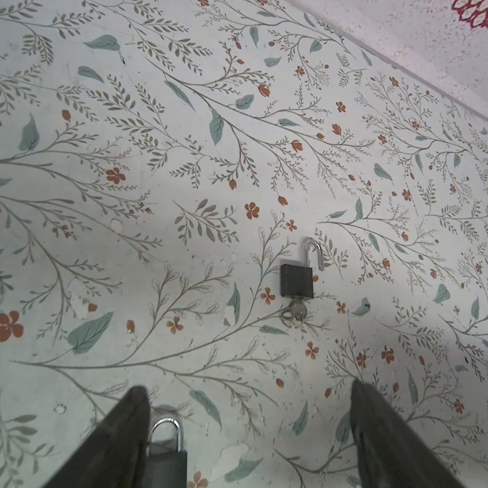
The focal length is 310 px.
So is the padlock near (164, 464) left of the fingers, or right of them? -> left
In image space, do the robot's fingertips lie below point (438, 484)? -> no
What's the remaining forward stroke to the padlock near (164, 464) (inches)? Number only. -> 2.3
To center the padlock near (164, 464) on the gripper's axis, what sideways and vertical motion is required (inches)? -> left: 2.3, down: 5.5
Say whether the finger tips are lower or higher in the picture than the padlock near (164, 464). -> higher
